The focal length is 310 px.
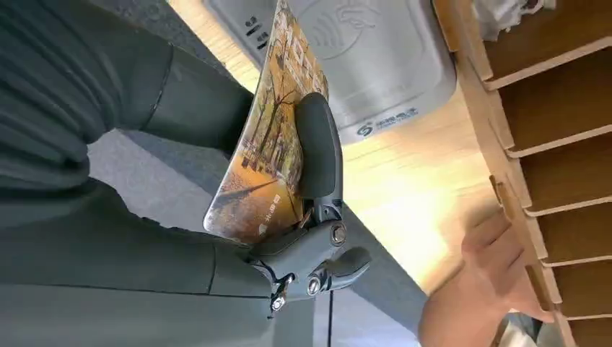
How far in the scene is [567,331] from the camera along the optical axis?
0.139 meters

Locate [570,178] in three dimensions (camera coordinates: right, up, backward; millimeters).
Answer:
(97, -1, -113)

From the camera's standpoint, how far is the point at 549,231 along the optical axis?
0.129 meters

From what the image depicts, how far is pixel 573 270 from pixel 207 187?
5.338ft

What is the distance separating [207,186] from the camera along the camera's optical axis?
64.11 inches

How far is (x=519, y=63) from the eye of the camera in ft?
0.311

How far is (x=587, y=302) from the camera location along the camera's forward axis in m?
0.129

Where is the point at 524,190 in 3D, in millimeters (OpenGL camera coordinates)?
(79, -5, -113)

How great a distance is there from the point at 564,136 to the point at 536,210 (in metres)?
0.029

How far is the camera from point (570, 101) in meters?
0.106

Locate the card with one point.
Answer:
(269, 155)

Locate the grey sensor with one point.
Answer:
(361, 54)

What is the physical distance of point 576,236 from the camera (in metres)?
0.123

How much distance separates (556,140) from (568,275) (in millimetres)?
79

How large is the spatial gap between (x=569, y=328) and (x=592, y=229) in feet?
0.165

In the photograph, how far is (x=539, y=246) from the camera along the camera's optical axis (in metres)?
0.121
